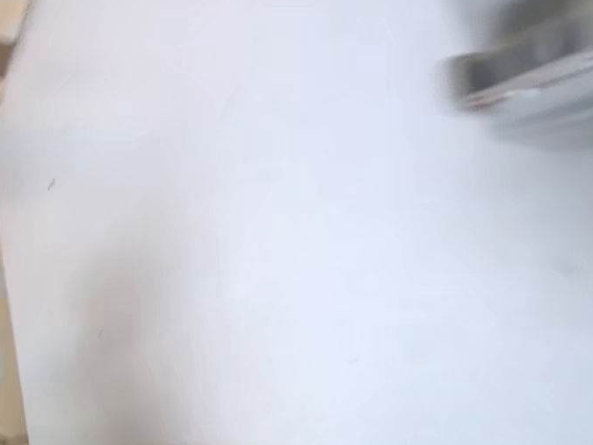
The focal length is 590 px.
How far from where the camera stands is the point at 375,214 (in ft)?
0.657

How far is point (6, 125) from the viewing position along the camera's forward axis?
70.4 centimetres

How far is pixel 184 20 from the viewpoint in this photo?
1.019ft

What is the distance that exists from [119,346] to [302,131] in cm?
27.1

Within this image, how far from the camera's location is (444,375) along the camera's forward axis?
180 mm

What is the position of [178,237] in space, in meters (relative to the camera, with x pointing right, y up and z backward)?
(-0.065, -0.009, -0.334)

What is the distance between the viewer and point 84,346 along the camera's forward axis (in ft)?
1.662

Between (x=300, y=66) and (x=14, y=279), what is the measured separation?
2.074 ft

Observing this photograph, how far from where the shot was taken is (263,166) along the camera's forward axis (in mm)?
257

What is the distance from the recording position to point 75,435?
557 millimetres

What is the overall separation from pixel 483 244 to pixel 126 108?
28.5 cm

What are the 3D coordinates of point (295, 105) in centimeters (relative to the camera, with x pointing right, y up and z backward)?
(0.1, 4.2, -23.4)

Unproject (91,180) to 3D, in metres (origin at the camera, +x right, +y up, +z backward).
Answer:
(-0.155, 0.029, -0.461)

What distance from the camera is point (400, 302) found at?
0.194m

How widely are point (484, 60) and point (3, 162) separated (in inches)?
28.92

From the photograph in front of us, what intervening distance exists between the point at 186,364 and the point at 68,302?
9.82 inches

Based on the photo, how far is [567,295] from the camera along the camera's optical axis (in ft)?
0.477
